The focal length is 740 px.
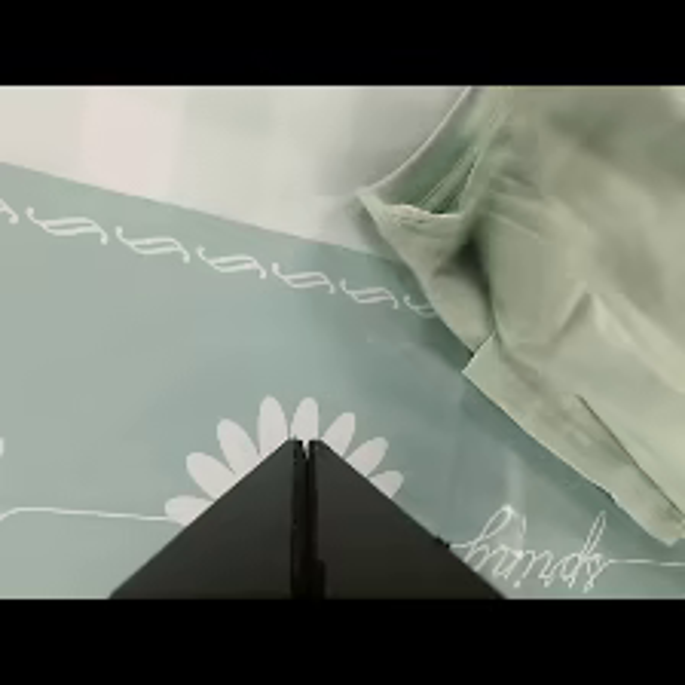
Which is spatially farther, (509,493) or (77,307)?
(509,493)

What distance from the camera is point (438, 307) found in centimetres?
36.3

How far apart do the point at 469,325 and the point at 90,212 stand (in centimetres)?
18.8

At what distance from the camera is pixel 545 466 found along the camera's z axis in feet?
1.296

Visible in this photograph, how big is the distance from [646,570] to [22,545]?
33.7cm

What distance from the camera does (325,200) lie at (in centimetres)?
34.3

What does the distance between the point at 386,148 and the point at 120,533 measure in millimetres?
215

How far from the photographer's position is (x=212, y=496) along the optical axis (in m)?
0.322

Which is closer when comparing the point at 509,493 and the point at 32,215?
the point at 32,215

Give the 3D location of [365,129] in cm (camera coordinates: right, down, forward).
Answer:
(2.2, -10.7, 35.1)

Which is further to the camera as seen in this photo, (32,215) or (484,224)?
(484,224)

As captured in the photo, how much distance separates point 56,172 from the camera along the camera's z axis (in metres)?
0.296

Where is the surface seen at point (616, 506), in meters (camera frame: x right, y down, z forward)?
(0.168, 0.086, 0.414)

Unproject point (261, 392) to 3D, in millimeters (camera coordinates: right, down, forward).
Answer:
(-26, 17, 331)

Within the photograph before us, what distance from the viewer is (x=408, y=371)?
1.184ft

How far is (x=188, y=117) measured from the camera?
317 mm

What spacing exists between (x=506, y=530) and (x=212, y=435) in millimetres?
167

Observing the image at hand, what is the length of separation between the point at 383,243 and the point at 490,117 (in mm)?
89

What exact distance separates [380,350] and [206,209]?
0.106m

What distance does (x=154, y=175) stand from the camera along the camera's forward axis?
1.022 feet

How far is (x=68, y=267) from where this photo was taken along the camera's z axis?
0.977ft
